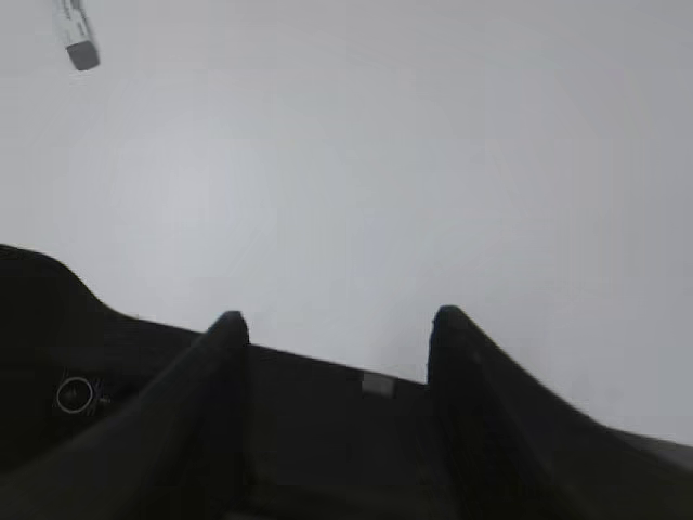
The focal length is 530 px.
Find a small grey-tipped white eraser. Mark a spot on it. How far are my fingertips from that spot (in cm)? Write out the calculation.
Where the fingertips would meet: at (343, 352), depth ≈ 12.1 cm
Small grey-tipped white eraser: at (76, 33), depth ≈ 32.4 cm
Ahead = object depth − fingertip depth = 32.4 − 12.1 = 20.3 cm
Right of the fingertips ≈ -16.4 cm
Down from the fingertips ≈ -15.1 cm
Distance = √(ahead² + right² + down²) = √(20.3² + (-16.4)² + (-15.1)²) = 30.2 cm
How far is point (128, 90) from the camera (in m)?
0.331
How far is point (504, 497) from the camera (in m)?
0.076
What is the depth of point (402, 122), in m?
0.347
